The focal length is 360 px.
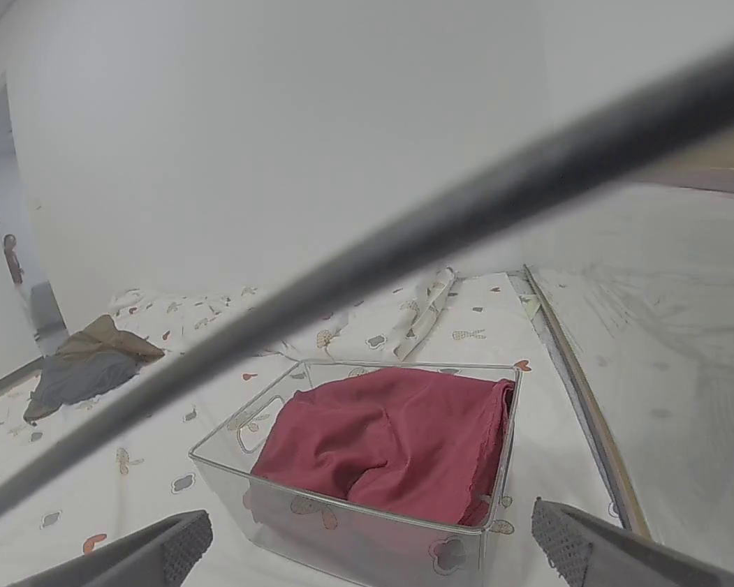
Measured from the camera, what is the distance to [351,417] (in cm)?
42.7

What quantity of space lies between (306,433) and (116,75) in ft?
6.72

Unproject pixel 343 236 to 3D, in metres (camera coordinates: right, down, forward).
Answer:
(-0.093, -0.225, 1.425)

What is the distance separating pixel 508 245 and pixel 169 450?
121.8 centimetres

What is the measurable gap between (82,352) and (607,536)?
1324 millimetres

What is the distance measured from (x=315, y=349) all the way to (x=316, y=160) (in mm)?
845

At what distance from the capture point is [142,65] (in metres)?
1.43

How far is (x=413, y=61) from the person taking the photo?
1.19m

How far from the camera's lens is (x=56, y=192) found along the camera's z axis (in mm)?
1839

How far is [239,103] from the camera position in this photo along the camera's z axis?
4.496 ft

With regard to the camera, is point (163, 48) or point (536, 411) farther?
point (163, 48)

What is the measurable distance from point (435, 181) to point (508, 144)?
0.29m

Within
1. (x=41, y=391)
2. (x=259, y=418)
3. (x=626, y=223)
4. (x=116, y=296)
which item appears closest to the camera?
(x=626, y=223)

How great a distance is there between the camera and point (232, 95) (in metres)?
1.37

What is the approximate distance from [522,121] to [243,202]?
1.14m

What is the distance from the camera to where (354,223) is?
1.40 meters

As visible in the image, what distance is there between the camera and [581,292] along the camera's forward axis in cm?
51.1

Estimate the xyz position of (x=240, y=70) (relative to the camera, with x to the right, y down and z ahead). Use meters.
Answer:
(-0.508, -0.908, 1.322)

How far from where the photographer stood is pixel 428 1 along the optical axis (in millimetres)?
1107

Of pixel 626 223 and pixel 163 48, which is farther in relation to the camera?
pixel 163 48

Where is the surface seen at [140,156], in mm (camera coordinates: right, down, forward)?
(-1101, -688, 1568)

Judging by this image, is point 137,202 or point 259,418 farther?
point 137,202

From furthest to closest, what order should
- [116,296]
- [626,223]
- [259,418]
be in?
[116,296] → [259,418] → [626,223]
